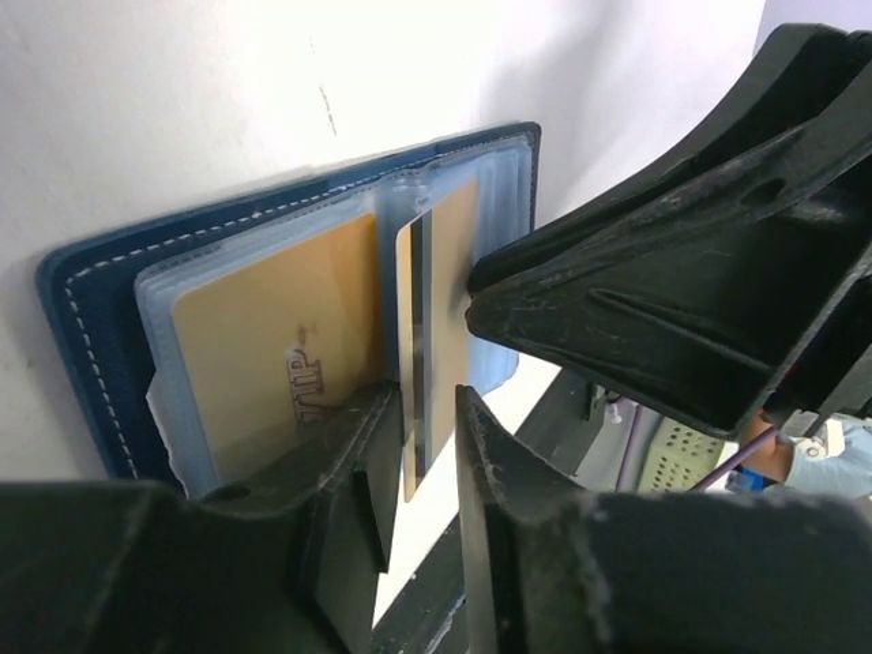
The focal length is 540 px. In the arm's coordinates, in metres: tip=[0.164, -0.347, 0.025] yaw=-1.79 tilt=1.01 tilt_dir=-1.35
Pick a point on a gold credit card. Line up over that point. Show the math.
Gold credit card: at (279, 339)
Spot straight below the gripper: (373, 367)
Error right in the image ~ -0.035 m
Error up in the image ~ 0.029 m
Image right, in the arm's axes = (cos(yaw), sin(yaw)) = (cos(-1.79), sin(-1.79)) = (-0.217, -0.976)
Image up, in the arm's axes = (-sin(yaw), cos(yaw)) = (0.976, -0.217)
Move = error right * image right + error up * image up = -0.035 * (-0.217, -0.976) + 0.029 * (0.976, -0.217) = (0.036, 0.028) m
Goal = tip + move = (0.164, -0.347) + (0.036, 0.028) = (0.200, -0.319) m
Length of the move = sqrt(0.036**2 + 0.028**2) = 0.046 m
Already lined up (within 0.02 m)? 0.046 >= 0.02, so no
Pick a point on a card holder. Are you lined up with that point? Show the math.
Card holder: at (104, 333)
Spot straight below the gripper: (373, 367)
Error right in the image ~ -0.066 m
Error up in the image ~ 0.045 m
Image right, in the arm's axes = (cos(yaw), sin(yaw)) = (cos(-1.79), sin(-1.79)) = (-0.217, -0.976)
Image up, in the arm's axes = (-sin(yaw), cos(yaw)) = (0.976, -0.217)
Move = error right * image right + error up * image up = -0.066 * (-0.217, -0.976) + 0.045 * (0.976, -0.217) = (0.058, 0.055) m
Goal = tip + move = (0.164, -0.347) + (0.058, 0.055) = (0.222, -0.292) m
Length of the move = sqrt(0.058**2 + 0.055**2) = 0.080 m
Lined up (within 0.02 m)? 0.080 >= 0.02, so no
